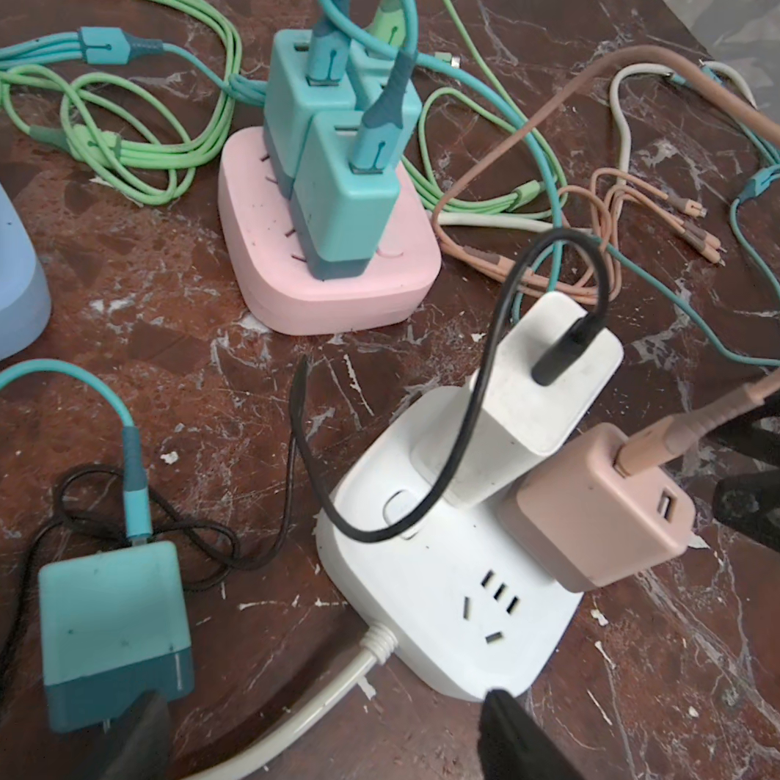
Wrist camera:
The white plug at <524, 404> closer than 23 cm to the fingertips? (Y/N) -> Y
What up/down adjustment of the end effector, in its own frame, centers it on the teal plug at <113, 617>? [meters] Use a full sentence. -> The TCP, moving up or down in the gripper's own frame to center on the teal plug at <113, 617>, needs to go 0.024 m down.
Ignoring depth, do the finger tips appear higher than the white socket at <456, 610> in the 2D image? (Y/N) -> N.
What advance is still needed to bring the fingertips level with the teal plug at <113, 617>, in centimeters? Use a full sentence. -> In the gripper's forward direction, the gap from the tips to the teal plug at <113, 617> measures 5.0 cm.
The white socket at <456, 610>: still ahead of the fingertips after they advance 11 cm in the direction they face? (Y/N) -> N
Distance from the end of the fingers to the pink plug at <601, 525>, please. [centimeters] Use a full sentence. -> The straight-line distance between the gripper tips and the pink plug at <601, 525> is 11.2 cm.
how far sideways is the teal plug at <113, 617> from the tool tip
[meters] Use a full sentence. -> Laterally, the teal plug at <113, 617> lies away from the gripper tips by 0.063 m left.
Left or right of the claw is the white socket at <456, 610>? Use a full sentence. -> To reach the white socket at <456, 610>, the hand has to go right.
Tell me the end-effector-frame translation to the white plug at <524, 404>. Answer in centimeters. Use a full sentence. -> The fingertips will meet the white plug at <524, 404> after a gripper-frame move of 6.0 cm right, 3.1 cm up and 7.3 cm forward.
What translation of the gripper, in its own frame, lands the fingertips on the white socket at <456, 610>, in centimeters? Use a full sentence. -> Measured from the fingertips in the end effector's frame, the white socket at <456, 610> lies 4.9 cm right, 4.4 cm down and 7.2 cm forward.
